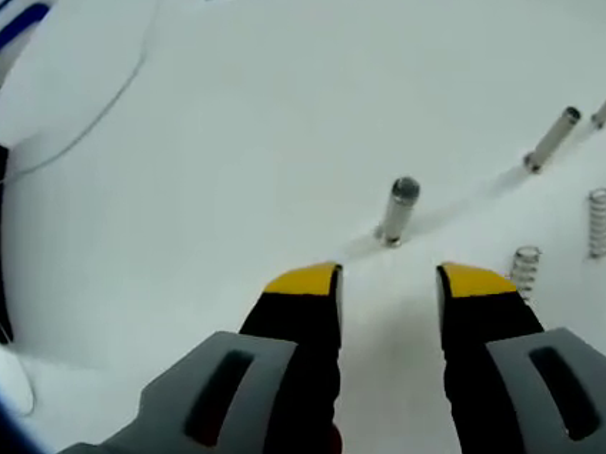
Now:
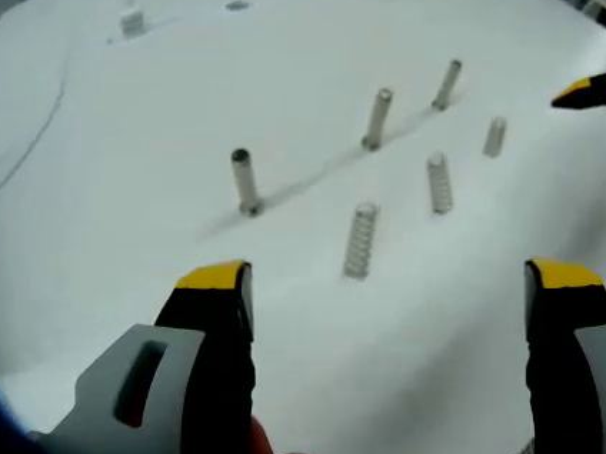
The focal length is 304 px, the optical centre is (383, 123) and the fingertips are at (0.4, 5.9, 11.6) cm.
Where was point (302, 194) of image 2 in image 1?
[454, 221]
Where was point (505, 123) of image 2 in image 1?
out of view
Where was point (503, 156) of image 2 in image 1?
out of view
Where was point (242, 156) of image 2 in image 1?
[409, 191]
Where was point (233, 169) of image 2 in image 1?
[389, 201]
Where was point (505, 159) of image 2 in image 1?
out of view
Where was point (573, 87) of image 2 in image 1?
out of view
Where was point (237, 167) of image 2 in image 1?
[397, 202]
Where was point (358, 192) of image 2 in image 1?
[517, 223]
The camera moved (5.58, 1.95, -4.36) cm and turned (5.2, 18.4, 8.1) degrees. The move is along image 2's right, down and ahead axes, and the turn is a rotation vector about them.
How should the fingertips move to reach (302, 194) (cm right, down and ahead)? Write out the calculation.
In image 1: (454, 221)
Lens distortion: too large to triangulate
Depth by eye: about 21.4 cm
Right of the camera: about -6.0 cm
Down from the camera: about 5.2 cm
Offset = (right, down, depth) - fingertips = (-6.0, 5.2, 21.4) - (0.4, 5.9, 11.6) = (-6.4, -0.7, 9.8) cm
Between the fingers? no
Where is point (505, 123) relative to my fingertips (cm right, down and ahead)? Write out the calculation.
In image 1: out of view, so can't triangulate
Depth by eye: about 31.7 cm
Right of the camera: about 13.4 cm
Down from the camera: about 0.0 cm
Offset = (right, down, depth) - fingertips = (13.4, 0.0, 31.7) - (0.4, 5.9, 11.6) = (13.0, -5.9, 20.1) cm
Between the fingers? no
